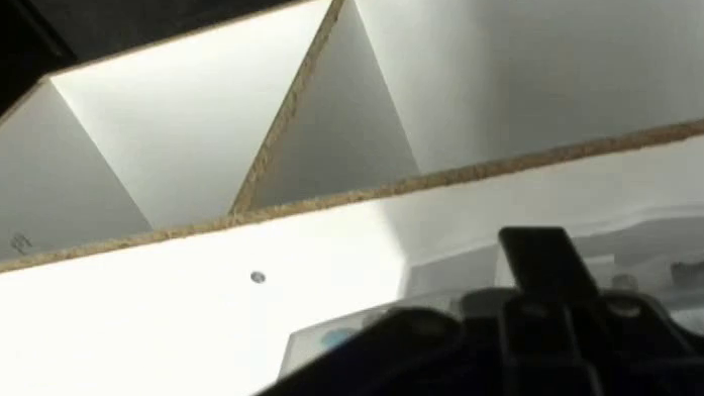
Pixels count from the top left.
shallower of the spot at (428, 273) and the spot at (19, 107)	The spot at (428, 273).
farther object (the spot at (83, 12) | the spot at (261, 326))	The spot at (83, 12).
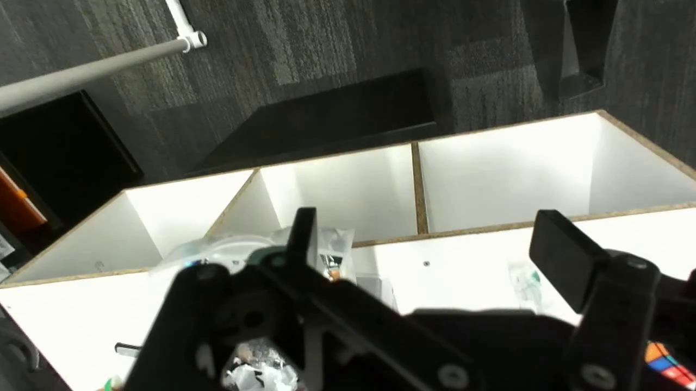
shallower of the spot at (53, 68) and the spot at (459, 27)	The spot at (459, 27).
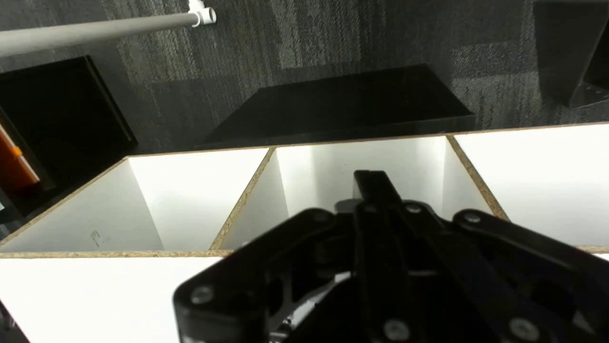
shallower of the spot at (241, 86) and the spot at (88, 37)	The spot at (88, 37).
